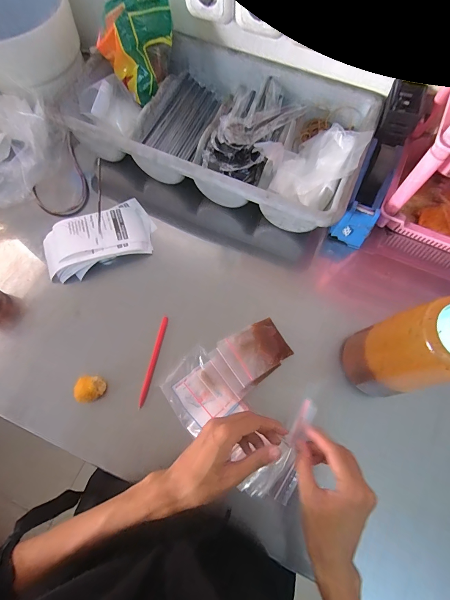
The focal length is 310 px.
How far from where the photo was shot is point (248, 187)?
45.9cm

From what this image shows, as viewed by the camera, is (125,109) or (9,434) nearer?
(125,109)

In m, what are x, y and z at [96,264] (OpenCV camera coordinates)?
(-0.215, -0.060, 0.510)

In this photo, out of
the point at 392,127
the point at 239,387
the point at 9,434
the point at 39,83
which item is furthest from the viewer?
the point at 9,434

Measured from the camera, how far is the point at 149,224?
21.08 inches

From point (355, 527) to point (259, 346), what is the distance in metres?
0.230

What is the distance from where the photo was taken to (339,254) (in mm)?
552

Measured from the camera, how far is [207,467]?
29.8 cm

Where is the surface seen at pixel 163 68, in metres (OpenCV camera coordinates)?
(-0.119, -0.442, 0.586)

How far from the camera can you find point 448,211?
0.523 meters

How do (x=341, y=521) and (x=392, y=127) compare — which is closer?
(x=341, y=521)

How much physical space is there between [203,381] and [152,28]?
0.576 m

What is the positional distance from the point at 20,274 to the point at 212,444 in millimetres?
427

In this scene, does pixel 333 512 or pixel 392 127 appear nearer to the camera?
pixel 333 512

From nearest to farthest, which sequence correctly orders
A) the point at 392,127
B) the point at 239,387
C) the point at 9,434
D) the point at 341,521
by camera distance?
the point at 341,521
the point at 239,387
the point at 392,127
the point at 9,434

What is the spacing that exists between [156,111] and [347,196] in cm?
36.8

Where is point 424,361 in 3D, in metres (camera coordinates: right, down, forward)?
(0.193, 0.060, 0.296)

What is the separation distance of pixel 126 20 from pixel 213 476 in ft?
2.160

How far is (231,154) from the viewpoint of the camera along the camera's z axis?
1.673ft

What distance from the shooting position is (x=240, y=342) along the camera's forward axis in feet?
1.484

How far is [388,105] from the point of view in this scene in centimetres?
48.9

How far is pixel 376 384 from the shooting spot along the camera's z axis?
1.307 ft

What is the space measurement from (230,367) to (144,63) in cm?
53.9
